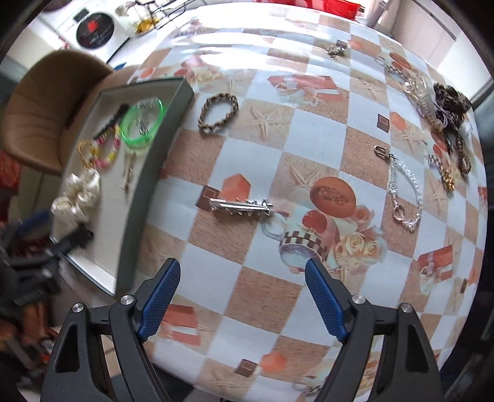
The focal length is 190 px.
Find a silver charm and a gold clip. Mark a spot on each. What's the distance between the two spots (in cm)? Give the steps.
Silver charm: at (249, 207), depth: about 19.0 cm
Gold clip: at (383, 152), depth: about 17.8 cm
Offset across the image: about 17.9 cm
Depth offset = 19.0 - 17.8 = 1.2 cm
Total distance = sqrt(offset across the image^2 + depth offset^2) = sqrt(17.9^2 + 1.2^2) = 17.9 cm
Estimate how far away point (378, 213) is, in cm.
17.2
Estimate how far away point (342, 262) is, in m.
0.174
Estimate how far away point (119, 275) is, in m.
0.179
